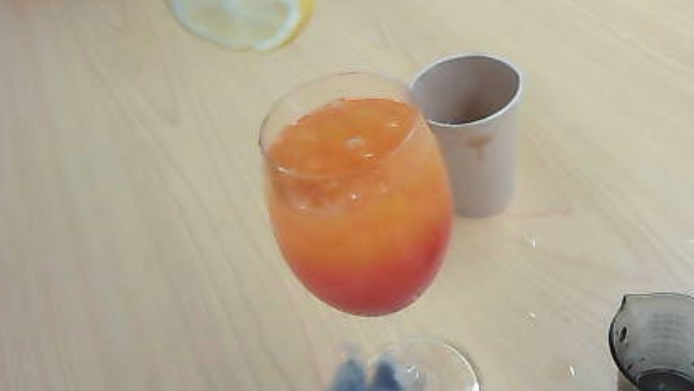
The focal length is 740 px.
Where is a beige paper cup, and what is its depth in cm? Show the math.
Pixel: (466, 92)
Endpoints: (466, 55), (466, 216)
Size in the image = 216 - 55 = 161 px
Real size ~ 11.0 cm
Distance from the camera = focal length * real size / size in the image = 740 * 11.0 / 161 = 50.6 cm
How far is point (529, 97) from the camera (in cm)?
61.1
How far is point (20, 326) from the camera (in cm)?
49.0
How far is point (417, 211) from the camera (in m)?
0.292
